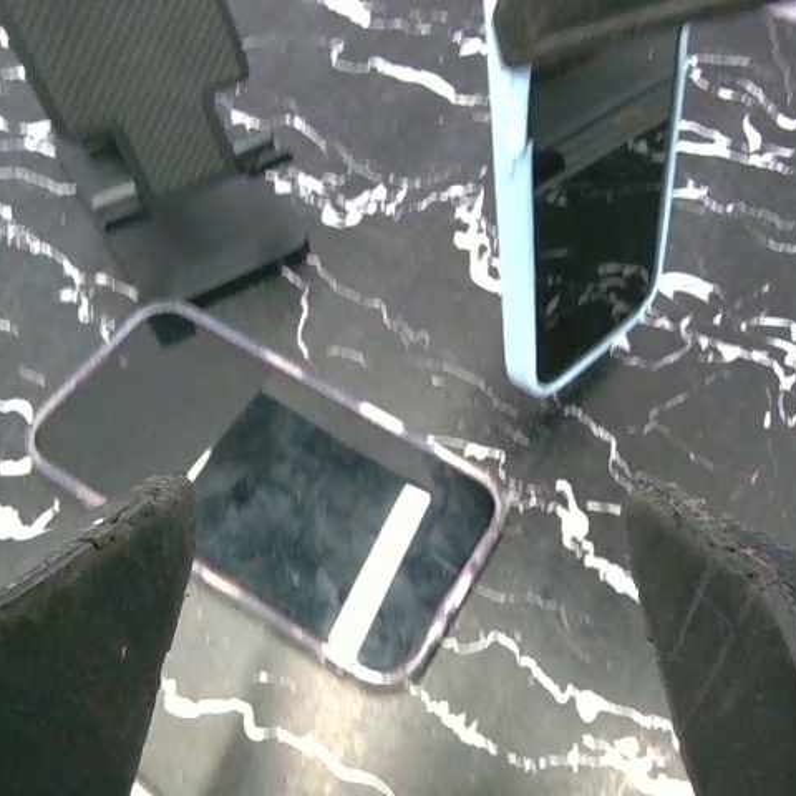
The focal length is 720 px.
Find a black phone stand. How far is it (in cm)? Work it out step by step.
Pixel: (198, 244)
Edge pixels: (95, 220), (298, 219)
Apparent size = sqrt((298 - 95)**2 + (220 - 219)**2) = 203 px
Real size ~ 8.0 cm
Depth = focal length * real size / apparent size = 720 * 8.0 / 203 = 28.4 cm
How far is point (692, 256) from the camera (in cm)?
30.1
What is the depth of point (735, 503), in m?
0.24
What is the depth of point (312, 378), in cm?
25.1
